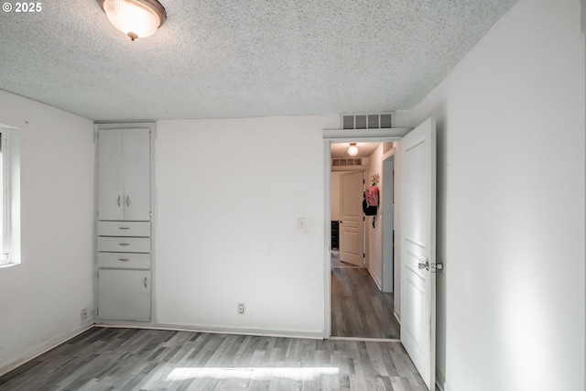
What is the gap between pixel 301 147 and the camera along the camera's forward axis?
3.24m

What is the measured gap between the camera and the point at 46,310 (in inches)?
113

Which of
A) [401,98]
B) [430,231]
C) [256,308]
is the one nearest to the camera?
[430,231]

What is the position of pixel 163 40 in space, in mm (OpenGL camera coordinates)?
(-756, 903, -1688)

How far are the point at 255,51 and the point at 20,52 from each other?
4.88ft

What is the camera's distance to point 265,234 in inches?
129

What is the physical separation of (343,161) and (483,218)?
4.94m

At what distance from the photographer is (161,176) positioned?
3398 mm

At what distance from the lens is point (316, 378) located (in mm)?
2426

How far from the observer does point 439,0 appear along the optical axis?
1338 millimetres

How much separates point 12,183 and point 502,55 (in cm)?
387

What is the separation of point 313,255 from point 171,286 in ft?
5.57

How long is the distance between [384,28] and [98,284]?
12.9ft

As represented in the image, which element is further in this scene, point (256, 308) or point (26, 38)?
point (256, 308)

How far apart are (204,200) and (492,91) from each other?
283cm

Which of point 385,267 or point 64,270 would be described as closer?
point 64,270

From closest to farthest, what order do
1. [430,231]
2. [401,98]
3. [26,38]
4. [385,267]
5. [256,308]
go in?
[26,38], [430,231], [401,98], [256,308], [385,267]

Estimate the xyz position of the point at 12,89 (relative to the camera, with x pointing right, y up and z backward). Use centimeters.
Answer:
(-238, 90, -246)

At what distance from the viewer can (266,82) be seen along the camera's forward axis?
2322 mm

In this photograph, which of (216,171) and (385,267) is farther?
(385,267)

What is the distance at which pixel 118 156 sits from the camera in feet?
11.3

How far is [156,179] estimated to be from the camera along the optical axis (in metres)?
3.40

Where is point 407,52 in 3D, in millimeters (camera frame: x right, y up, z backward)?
(733, 911, -1847)
